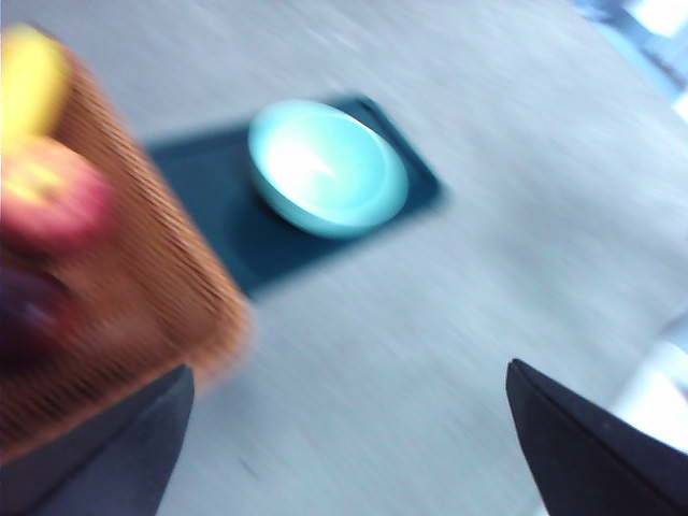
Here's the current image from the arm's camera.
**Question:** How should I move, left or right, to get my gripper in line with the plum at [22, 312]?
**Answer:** The plum at [22, 312]? left.

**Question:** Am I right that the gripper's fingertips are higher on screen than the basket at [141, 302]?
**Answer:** No.

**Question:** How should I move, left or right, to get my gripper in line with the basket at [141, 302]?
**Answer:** The basket at [141, 302]? left.

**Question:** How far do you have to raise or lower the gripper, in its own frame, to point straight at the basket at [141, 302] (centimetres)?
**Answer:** Move 7.3 centimetres down.

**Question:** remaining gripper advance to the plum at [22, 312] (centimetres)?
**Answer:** 11.8 centimetres from the fingertips.

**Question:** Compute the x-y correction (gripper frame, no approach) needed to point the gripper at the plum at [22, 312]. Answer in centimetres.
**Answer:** Move the gripper 16.8 centimetres left and 4.1 centimetres down.

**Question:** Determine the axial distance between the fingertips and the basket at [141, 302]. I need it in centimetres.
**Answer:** 19.6 centimetres or so.

